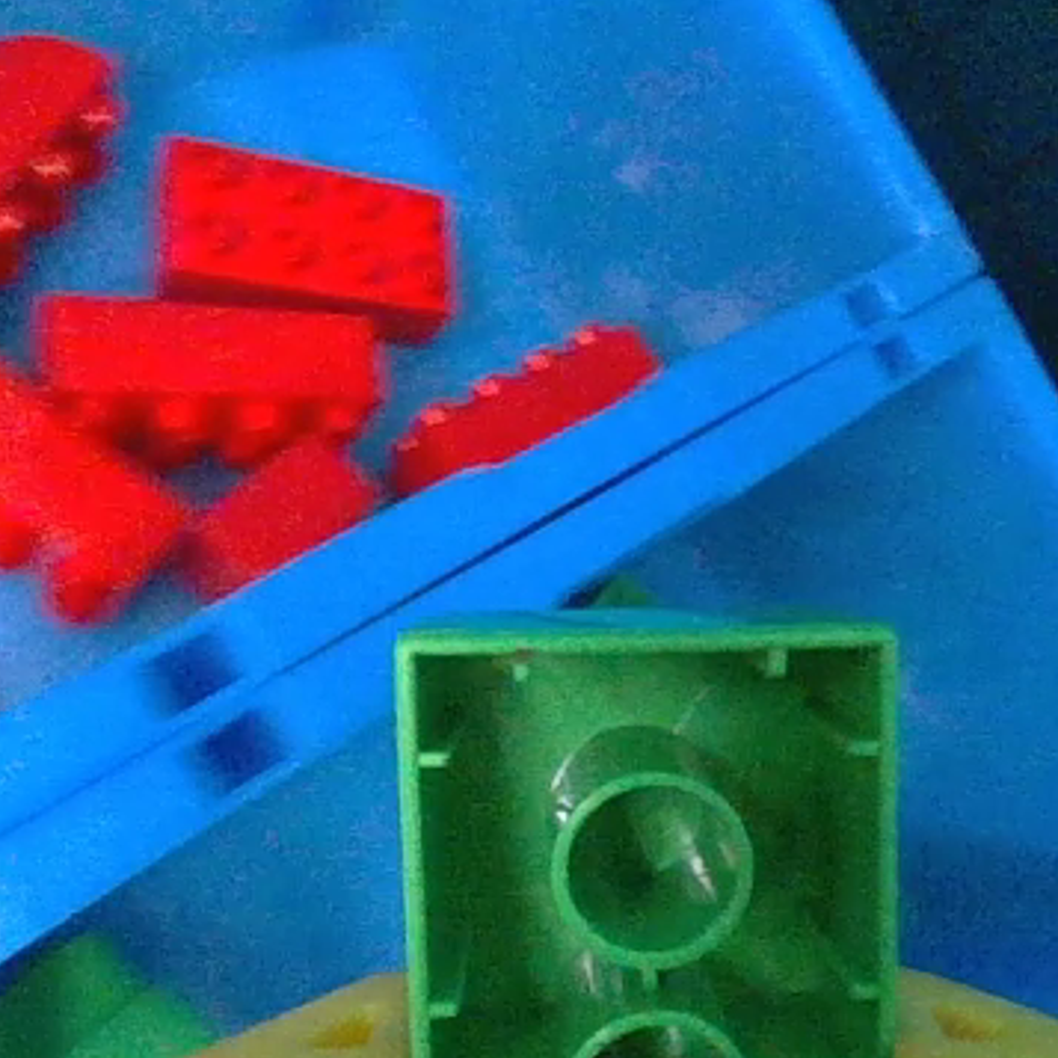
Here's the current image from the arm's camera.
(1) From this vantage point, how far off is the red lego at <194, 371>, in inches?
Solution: 8.7 in
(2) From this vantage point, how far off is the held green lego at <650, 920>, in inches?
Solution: 3.0 in
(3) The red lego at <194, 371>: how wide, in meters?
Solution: 0.031 m
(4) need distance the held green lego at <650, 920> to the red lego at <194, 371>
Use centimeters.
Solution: 18.1 cm
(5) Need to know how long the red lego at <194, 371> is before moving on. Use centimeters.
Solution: 6.4 cm
